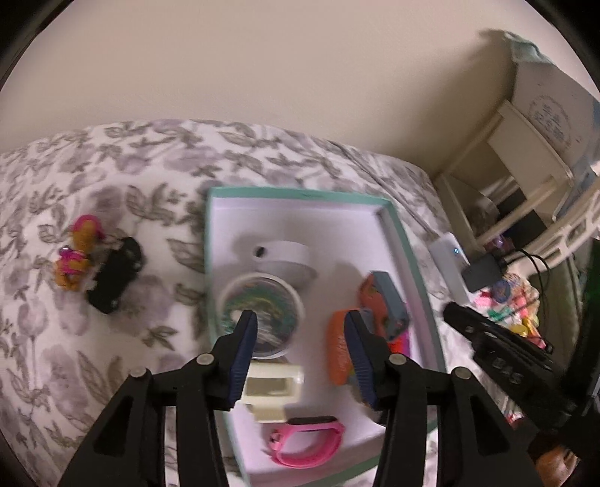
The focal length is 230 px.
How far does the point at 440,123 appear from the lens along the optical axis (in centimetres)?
35.3

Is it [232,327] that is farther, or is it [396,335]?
[396,335]

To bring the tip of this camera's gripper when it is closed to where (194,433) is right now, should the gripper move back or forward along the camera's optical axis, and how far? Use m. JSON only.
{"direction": "back", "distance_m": 0.086}

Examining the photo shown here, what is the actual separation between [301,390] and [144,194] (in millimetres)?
267

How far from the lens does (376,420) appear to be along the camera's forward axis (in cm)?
18.3

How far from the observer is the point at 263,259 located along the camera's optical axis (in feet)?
0.605

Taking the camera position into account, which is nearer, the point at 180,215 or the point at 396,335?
the point at 396,335

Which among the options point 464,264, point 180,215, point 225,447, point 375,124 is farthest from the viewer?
point 375,124

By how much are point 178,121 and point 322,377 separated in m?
0.404

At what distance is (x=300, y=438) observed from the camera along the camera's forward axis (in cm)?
15.8

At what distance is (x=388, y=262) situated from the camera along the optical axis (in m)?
0.279

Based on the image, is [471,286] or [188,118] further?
[188,118]

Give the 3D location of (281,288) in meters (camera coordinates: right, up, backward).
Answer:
(-0.014, -0.025, -0.184)

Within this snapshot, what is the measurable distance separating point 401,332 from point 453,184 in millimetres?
511

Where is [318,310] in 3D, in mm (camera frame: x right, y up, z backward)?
(19, -52, -220)

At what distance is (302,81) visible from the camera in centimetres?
28.3

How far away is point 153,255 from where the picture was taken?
19.5cm

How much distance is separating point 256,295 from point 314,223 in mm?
123

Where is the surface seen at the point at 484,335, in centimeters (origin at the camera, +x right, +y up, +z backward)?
(11.6, -4.9, -10.4)

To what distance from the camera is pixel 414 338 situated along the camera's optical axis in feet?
0.789

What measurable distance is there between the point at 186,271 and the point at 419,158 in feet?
1.676

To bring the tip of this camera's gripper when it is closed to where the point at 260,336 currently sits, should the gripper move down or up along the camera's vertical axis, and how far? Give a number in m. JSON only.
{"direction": "down", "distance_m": 0.026}

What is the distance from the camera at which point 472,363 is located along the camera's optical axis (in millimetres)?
253

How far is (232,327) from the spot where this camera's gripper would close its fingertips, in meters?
0.063

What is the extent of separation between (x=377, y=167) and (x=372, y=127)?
83mm

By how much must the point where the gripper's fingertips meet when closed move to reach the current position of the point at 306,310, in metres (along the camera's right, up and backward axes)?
(0.007, -0.015, -0.086)

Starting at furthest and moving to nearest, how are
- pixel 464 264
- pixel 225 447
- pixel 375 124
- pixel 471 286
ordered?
pixel 375 124 > pixel 464 264 > pixel 471 286 > pixel 225 447
